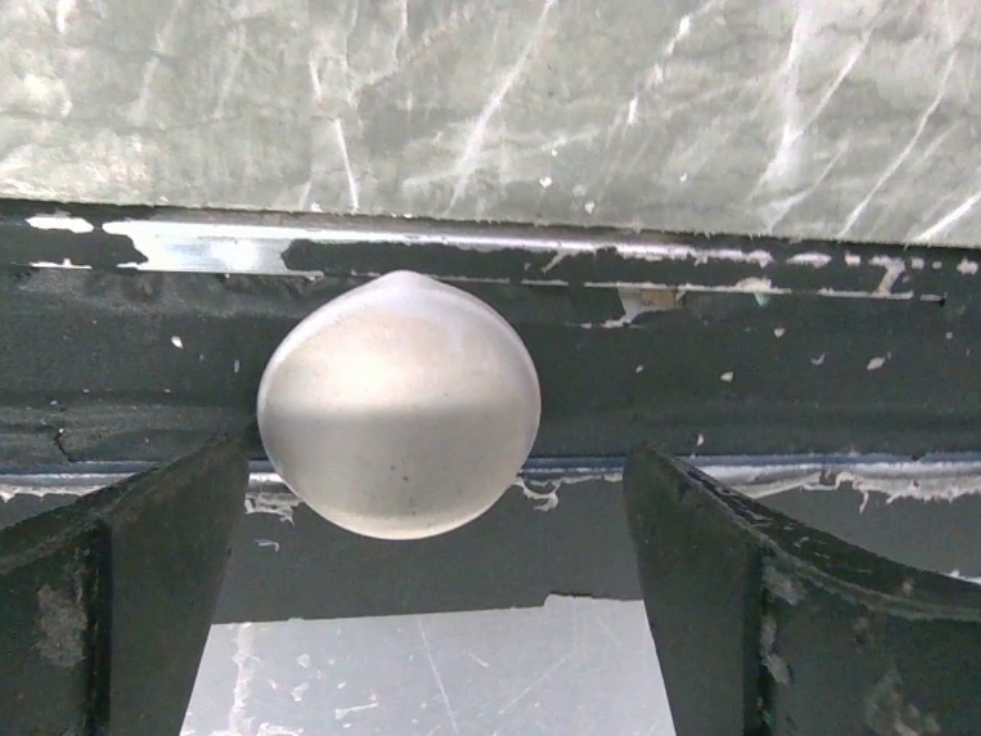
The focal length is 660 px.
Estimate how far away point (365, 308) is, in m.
0.135
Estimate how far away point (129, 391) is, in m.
0.145
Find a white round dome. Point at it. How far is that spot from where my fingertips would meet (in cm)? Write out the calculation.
Where the fingertips would meet: at (431, 450), depth ≈ 14.9 cm
White round dome: at (399, 397), depth ≈ 13.3 cm
Ahead = object depth - fingertip depth = 13.3 - 14.9 = -1.6 cm
Right of the fingertips ≈ -0.6 cm
Down from the fingertips ≈ -1.2 cm
Straight-line distance = sqrt(ahead^2 + right^2 + down^2) = sqrt((-1.6)^2 + (-0.6)^2 + (-1.2)^2) = 2.1 cm
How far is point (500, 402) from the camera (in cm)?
13.8
